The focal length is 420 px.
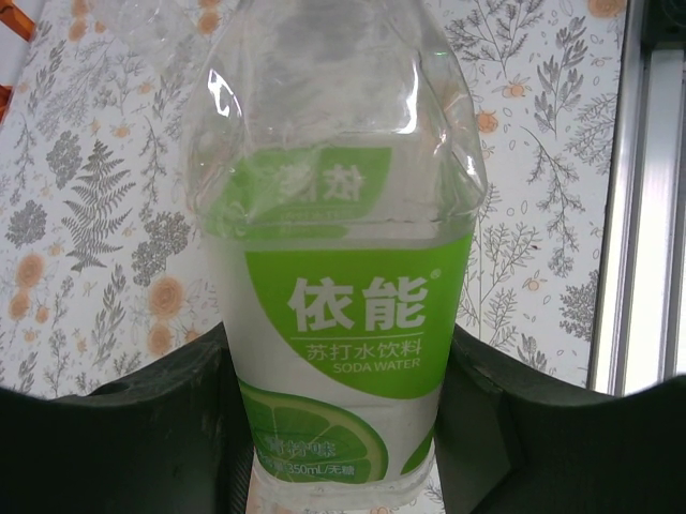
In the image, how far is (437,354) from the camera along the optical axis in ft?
0.298

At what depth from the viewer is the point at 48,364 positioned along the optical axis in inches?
17.60

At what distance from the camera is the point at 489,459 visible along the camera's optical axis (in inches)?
2.82

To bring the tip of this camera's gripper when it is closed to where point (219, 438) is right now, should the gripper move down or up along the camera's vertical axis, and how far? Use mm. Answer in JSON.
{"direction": "down", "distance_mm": 22}

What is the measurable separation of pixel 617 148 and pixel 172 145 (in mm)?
427

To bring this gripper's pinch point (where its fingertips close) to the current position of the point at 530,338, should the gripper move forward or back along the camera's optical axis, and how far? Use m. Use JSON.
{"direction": "forward", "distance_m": 0.171}

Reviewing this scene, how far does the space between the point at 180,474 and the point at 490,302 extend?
0.986 feet

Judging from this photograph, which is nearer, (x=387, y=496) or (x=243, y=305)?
(x=243, y=305)

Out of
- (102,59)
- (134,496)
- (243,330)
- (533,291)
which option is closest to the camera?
(134,496)

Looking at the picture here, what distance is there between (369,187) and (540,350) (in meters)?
0.299

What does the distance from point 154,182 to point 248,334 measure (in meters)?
0.424

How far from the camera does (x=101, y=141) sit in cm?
49.2

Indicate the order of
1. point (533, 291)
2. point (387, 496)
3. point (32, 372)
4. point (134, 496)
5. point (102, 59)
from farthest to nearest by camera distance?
point (102, 59) > point (32, 372) > point (533, 291) > point (387, 496) > point (134, 496)

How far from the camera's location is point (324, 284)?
0.076 meters

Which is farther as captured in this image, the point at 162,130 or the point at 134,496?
the point at 162,130

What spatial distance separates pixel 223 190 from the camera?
74 millimetres

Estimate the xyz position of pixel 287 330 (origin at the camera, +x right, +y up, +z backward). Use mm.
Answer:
(-10, -14, -82)

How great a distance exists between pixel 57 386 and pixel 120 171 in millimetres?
241

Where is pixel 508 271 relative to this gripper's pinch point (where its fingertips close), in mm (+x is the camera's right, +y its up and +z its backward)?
(135, 8, -186)

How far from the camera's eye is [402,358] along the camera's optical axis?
8.6 cm

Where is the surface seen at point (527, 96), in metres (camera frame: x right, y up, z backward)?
(0.163, 0.139, -0.359)

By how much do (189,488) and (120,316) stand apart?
40.8 cm

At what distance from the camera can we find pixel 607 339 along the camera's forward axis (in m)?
0.306

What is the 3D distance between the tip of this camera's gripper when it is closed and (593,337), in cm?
25.0

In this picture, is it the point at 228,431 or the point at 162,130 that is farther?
the point at 162,130

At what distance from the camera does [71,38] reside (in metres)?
0.548

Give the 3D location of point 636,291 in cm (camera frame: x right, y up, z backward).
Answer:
(22.0, -2.5, -30.7)
